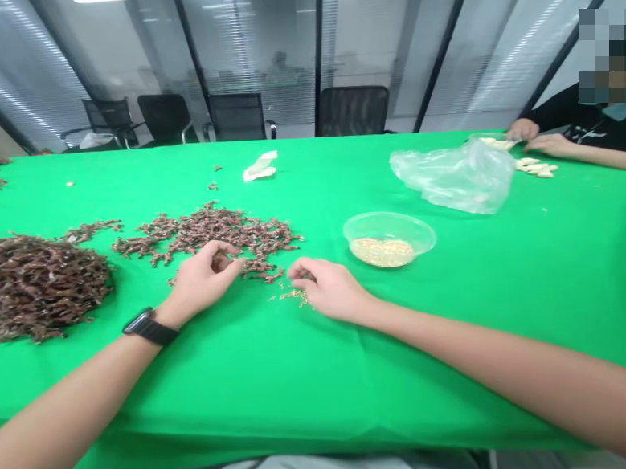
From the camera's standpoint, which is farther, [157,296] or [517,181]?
[517,181]

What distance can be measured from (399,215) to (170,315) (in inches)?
15.15

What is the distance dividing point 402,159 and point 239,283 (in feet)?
1.691

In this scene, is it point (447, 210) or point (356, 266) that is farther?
point (447, 210)

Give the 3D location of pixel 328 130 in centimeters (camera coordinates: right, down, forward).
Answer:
(9.1, -87.5, 159.6)

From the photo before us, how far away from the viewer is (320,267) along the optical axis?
34.8 cm

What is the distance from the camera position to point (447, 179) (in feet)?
1.828

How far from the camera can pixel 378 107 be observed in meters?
1.580

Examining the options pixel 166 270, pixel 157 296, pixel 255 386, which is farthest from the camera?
pixel 166 270

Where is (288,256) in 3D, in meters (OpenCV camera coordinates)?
(-0.046, 0.052, 0.451)

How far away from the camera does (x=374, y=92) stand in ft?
5.139

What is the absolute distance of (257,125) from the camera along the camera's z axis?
2277mm

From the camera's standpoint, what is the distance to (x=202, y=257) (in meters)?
0.337

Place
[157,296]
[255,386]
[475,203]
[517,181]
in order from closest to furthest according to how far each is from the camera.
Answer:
1. [255,386]
2. [157,296]
3. [475,203]
4. [517,181]

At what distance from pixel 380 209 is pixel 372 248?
0.195 m

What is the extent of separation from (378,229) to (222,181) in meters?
0.503

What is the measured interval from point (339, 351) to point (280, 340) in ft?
0.242

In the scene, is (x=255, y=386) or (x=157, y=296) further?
(x=157, y=296)

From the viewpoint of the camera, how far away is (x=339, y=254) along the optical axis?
453mm

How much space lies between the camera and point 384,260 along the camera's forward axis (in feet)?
1.419

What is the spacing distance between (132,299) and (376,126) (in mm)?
1746

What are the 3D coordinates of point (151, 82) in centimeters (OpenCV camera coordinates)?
(-221.5, -278.3, 318.1)

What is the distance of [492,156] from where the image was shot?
0.572 metres
